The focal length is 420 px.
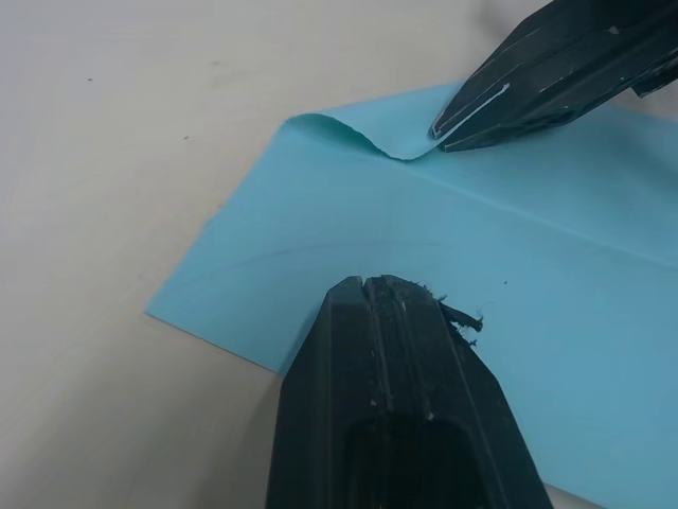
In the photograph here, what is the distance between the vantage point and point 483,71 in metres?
0.11

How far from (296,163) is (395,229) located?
33mm

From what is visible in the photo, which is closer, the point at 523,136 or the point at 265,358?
the point at 265,358

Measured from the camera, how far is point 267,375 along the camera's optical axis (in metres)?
0.09

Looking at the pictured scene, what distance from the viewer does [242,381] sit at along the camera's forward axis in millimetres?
86

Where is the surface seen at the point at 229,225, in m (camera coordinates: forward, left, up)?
(0.105, 0.028, 0.007)

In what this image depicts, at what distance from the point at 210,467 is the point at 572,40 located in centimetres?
12.7

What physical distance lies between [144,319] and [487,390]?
2.82 inches

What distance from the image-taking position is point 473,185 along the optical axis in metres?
0.12

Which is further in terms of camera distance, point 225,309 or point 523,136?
point 523,136

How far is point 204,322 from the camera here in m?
0.09

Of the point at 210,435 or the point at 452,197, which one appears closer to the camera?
the point at 210,435

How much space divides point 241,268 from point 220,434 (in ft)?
0.12

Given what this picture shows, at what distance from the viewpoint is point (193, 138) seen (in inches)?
4.73

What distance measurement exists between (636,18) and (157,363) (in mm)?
135

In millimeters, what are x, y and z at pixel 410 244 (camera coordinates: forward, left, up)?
(106, -18, 2)

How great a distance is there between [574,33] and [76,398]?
14.1 centimetres

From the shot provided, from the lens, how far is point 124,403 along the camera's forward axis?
83 millimetres

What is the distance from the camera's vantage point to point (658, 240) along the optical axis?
0.371 ft

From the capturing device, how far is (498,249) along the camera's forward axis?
108mm

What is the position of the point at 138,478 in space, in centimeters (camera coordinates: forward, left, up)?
(7.6, 3.7, -4.1)
